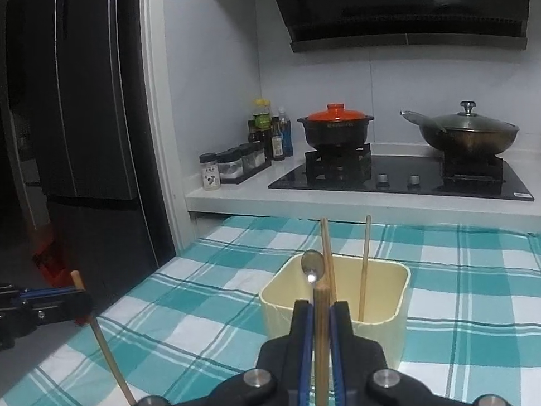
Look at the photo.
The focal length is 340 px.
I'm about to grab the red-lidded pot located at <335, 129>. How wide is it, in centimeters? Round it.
Something like 20 centimeters.
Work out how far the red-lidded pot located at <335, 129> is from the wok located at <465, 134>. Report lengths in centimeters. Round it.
Looks like 39 centimeters.
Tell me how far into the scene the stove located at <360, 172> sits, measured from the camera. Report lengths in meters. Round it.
Roughly 1.05 meters from the viewpoint.
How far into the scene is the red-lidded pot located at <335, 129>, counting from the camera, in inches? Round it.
Around 40 inches.
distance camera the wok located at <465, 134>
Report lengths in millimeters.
The depth is 841 millimeters.
